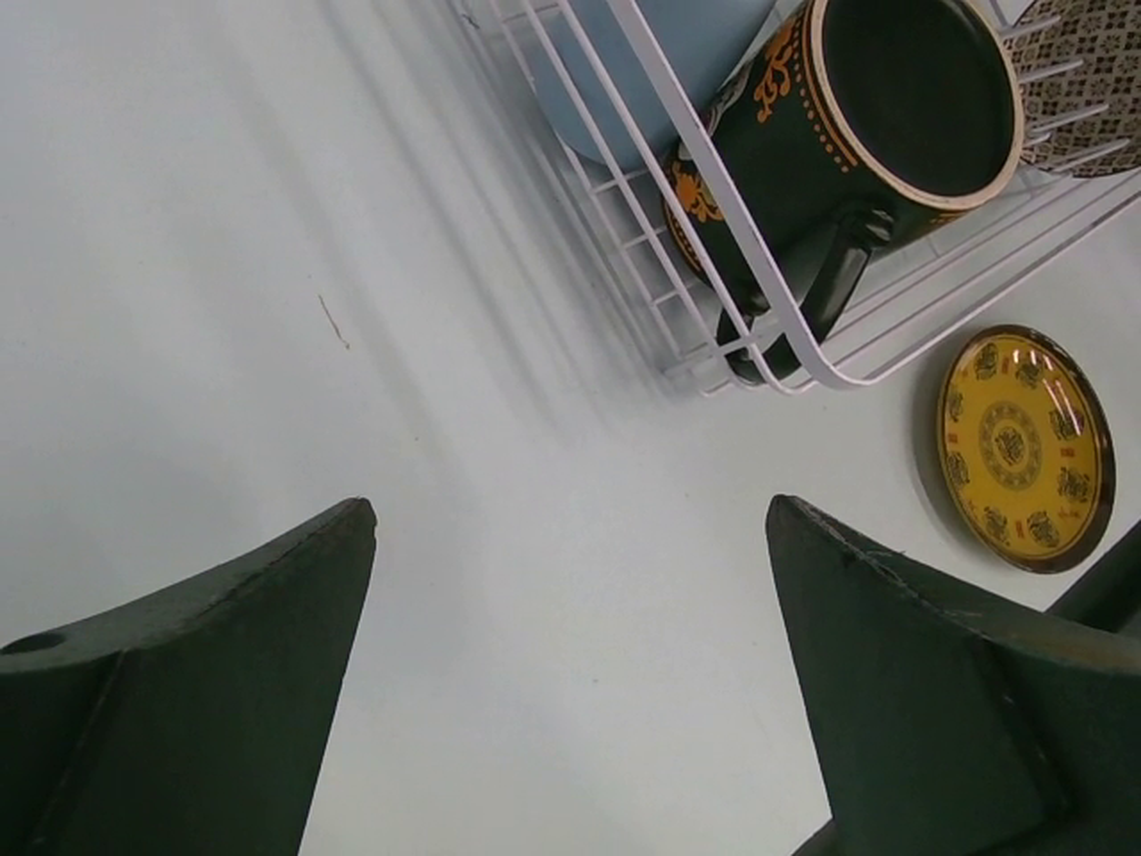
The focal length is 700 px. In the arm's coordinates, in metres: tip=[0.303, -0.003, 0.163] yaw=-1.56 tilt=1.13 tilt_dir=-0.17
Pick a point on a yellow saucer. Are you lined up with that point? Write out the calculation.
Yellow saucer: at (1024, 432)
Where the gripper would land if lowered vertically: (443, 549)
Offset right in the picture: about 0.356 m
Offset up in the picture: about 0.075 m
Picture right, in the arm's axes = (cos(yaw), sin(yaw)) = (cos(-1.56), sin(-1.56)) = (0.011, -1.000)
Picture up, in the arm's axes = (-sin(yaw), cos(yaw)) = (1.000, 0.011)
Move = offset right * picture right + offset up * picture up = 0.356 * (0.011, -1.000) + 0.075 * (1.000, 0.011) = (0.079, -0.355) m
Target = tip + move = (0.303, -0.003) + (0.079, -0.355) = (0.382, -0.358) m
Distance to move = sqrt(0.079^2 + (-0.355)^2) = 0.364 m
Lined up (within 0.02 m)? 0.364 >= 0.02, so no
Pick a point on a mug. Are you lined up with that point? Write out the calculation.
Mug: at (869, 125)
Where the gripper would land if lowered vertically: (443, 549)
Offset right in the picture: about 0.121 m
Offset up in the picture: about 0.142 m
Picture right, in the arm's axes = (cos(yaw), sin(yaw)) = (cos(-1.56), sin(-1.56)) = (0.011, -1.000)
Picture up, in the arm's axes = (-sin(yaw), cos(yaw)) = (1.000, 0.011)
Move = offset right * picture right + offset up * picture up = 0.121 * (0.011, -1.000) + 0.142 * (1.000, 0.011) = (0.143, -0.119) m
Target = tip + move = (0.303, -0.003) + (0.143, -0.119) = (0.446, -0.122) m
Distance to move = sqrt(0.143^2 + (-0.119)^2) = 0.186 m
Lined up (within 0.02 m)? 0.186 >= 0.02, so no
